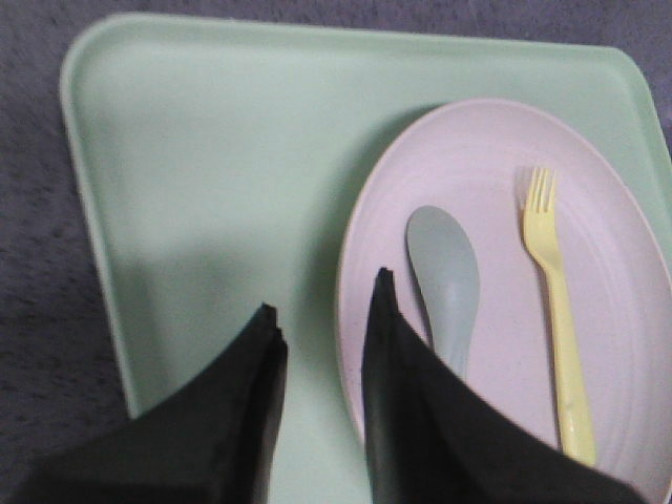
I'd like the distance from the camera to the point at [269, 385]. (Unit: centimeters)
10.1 cm
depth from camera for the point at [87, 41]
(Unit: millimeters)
191 mm
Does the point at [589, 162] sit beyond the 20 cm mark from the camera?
yes
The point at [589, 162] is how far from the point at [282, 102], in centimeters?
18.3 cm
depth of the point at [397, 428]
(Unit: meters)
0.094 m
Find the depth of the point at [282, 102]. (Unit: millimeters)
239 mm
